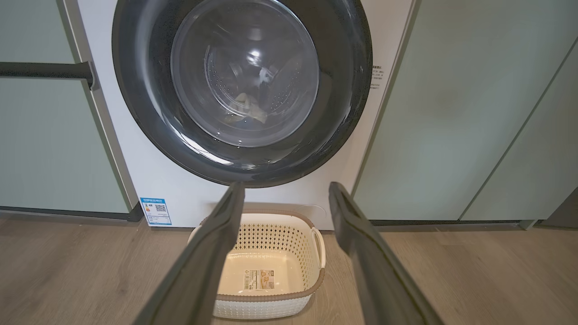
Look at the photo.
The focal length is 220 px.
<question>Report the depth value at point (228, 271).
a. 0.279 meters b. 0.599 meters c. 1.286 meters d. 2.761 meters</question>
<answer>b</answer>
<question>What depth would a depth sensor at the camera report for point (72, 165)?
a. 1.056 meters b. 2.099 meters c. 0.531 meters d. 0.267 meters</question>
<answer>c</answer>
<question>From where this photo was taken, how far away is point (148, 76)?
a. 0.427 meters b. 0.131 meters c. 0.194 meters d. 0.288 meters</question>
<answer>a</answer>
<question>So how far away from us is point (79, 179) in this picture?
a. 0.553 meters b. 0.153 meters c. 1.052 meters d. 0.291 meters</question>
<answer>a</answer>
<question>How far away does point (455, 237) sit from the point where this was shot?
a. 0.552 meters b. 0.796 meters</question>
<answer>b</answer>
